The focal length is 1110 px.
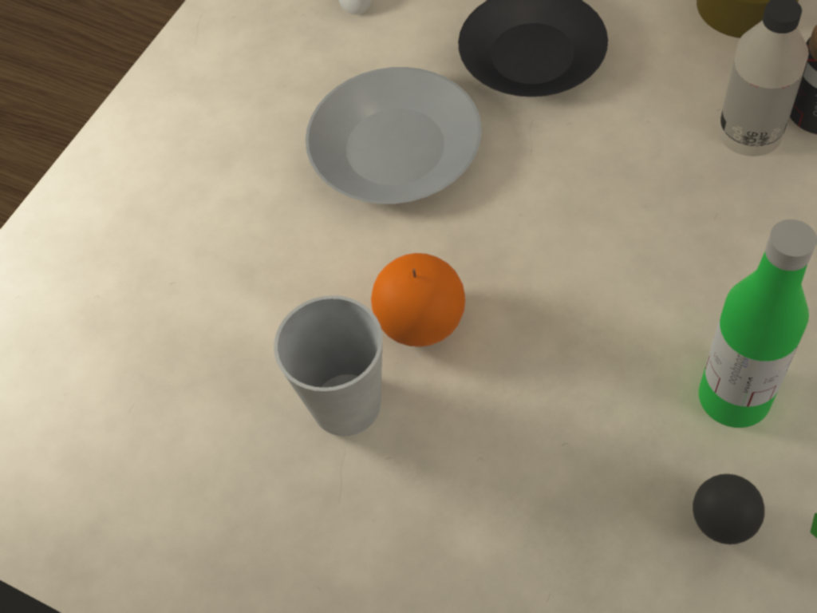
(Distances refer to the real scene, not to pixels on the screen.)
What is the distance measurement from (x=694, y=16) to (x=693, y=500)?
550 mm

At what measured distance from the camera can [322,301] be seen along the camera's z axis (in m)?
0.887

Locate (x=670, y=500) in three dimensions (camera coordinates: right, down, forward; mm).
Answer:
(210, 155, 888)

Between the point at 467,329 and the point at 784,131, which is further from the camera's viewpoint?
the point at 784,131

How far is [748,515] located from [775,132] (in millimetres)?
389

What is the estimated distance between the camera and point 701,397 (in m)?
0.922

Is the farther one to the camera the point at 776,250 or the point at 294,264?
the point at 294,264

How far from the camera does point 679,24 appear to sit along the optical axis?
1.155 meters

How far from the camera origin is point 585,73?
1107 mm

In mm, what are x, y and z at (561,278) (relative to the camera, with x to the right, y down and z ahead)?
(138, -25, 1005)

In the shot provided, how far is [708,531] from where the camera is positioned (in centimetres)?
84.1

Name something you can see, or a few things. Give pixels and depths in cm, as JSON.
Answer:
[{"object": "plate", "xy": [533, 45], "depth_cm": 115.1}, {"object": "bottle", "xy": [759, 330], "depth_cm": 79.2}]

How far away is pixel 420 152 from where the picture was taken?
3.576 feet

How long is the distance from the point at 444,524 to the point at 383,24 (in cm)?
56.6

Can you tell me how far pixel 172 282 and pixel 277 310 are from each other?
10.7 centimetres

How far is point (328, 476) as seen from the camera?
3.028ft

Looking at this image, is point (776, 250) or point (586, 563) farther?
point (586, 563)

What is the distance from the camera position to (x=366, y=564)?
2.891ft
